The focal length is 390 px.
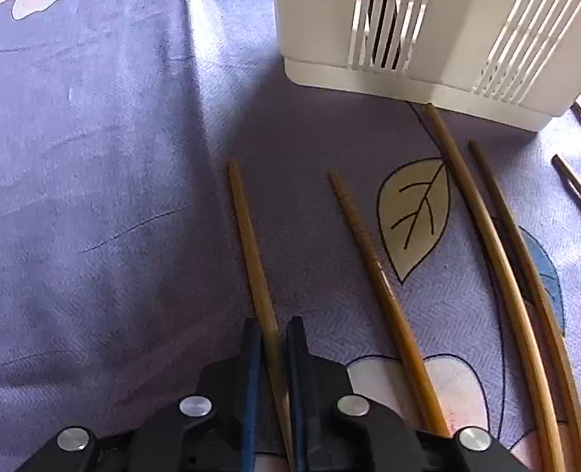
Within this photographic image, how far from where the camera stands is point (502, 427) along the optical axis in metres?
0.116

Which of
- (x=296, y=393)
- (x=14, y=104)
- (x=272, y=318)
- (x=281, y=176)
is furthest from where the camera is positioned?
(x=14, y=104)

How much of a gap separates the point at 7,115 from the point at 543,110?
0.272 m

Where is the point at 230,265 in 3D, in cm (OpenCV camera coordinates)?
(-2.1, 1.0, 13.8)

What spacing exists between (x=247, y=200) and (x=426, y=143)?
7.9 cm

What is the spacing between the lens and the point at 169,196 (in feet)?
0.485

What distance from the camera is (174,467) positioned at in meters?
0.062

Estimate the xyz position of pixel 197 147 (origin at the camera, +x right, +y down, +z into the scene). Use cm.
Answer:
(-3.8, -3.7, 15.5)

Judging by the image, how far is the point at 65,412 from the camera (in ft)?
0.385

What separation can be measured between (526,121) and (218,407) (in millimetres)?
173

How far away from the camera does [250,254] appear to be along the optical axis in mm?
139

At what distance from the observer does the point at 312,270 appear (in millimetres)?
137

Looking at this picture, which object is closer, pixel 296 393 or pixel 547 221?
pixel 296 393

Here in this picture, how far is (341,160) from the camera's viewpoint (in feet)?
0.502

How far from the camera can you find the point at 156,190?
0.488ft

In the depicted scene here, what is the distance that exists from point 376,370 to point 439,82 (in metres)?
0.116

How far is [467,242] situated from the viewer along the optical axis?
14.1 cm

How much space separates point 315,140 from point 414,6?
0.067 metres

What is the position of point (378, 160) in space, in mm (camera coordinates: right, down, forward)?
(36, -30, 153)

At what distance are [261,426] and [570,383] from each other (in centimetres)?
12.0

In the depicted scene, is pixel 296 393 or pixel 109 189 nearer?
pixel 296 393

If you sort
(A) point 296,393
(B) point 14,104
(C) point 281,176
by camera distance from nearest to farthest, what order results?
1. (A) point 296,393
2. (C) point 281,176
3. (B) point 14,104

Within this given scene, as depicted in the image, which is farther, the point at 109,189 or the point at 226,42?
the point at 226,42
